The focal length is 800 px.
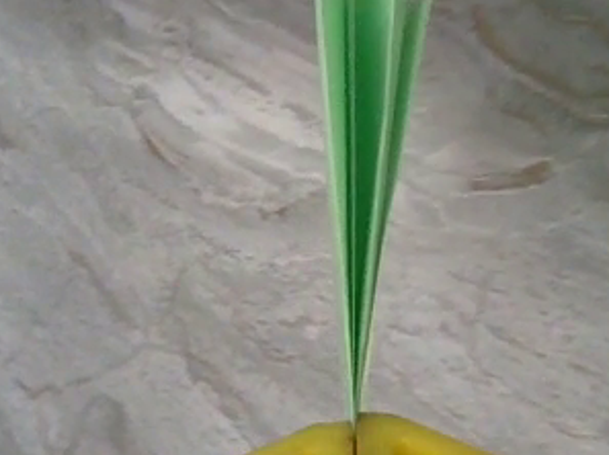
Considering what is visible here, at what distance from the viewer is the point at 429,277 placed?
0.746ft

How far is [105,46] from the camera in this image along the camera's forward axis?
0.311 metres

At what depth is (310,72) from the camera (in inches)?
9.98

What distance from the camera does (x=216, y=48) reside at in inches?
10.93

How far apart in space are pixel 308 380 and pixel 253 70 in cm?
10.2

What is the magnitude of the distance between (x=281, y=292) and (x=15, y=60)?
17.3cm

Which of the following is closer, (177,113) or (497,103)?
(497,103)

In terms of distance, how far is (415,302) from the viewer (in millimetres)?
230

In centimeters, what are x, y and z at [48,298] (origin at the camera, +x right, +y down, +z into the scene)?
(-10.1, 2.8, 32.7)

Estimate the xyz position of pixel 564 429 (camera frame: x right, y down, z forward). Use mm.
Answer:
(66, 51, 204)

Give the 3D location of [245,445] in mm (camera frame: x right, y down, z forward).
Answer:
(-19, 70, 266)

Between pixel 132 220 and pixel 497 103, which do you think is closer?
pixel 497 103

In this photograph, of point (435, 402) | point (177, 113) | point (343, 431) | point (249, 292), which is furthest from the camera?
point (177, 113)

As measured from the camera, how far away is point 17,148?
1.124ft

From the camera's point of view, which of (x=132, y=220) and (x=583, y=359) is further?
(x=132, y=220)

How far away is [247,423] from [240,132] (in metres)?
0.095

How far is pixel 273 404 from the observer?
0.851 ft

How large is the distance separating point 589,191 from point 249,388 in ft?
0.415

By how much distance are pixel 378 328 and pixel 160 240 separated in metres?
0.094

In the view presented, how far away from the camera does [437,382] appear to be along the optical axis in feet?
0.739

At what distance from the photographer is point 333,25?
0.095 m

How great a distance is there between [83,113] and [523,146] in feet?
0.599

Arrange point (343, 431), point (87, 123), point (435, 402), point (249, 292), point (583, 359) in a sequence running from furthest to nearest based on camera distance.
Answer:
1. point (87, 123)
2. point (249, 292)
3. point (435, 402)
4. point (583, 359)
5. point (343, 431)
